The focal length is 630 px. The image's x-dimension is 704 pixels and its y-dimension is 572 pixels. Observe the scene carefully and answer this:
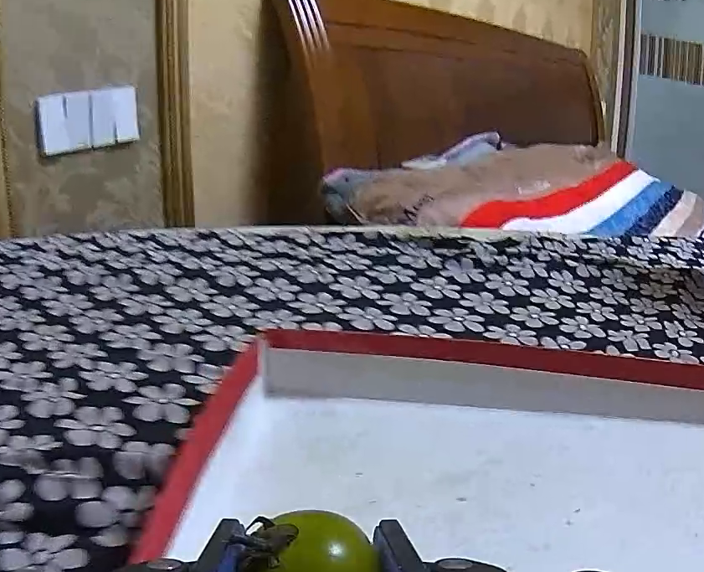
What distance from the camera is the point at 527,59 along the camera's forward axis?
1987mm

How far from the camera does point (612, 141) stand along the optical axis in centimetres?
302.1

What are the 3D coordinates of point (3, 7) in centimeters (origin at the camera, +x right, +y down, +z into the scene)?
(-49.2, -43.1, 75.2)

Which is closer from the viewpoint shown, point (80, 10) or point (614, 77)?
point (80, 10)

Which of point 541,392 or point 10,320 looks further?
point 10,320

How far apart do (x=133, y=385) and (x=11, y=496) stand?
110 mm

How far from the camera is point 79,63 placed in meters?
0.88

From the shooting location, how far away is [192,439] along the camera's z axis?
0.22 meters

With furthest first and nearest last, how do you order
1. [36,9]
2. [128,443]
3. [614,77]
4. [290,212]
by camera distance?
[614,77]
[290,212]
[36,9]
[128,443]

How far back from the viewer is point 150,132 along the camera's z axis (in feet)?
3.34

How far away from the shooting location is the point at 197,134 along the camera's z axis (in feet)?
3.73

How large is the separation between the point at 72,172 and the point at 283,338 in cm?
75.6

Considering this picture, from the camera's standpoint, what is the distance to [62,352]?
14.36 inches

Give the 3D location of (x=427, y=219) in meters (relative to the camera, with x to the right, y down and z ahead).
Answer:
(0.129, -0.115, 1.075)

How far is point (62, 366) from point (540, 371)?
27.4 cm

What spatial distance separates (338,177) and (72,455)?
3.290 ft

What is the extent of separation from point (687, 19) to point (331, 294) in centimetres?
357.9

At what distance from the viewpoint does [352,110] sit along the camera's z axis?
1288 millimetres

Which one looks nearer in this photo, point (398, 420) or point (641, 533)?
point (641, 533)

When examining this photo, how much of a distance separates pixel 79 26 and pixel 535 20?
180.2 cm

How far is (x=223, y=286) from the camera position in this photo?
47.5 cm

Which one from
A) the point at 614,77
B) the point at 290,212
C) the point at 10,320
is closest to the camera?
the point at 10,320

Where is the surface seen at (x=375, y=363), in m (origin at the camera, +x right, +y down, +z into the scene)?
(0.012, 0.038, 0.313)
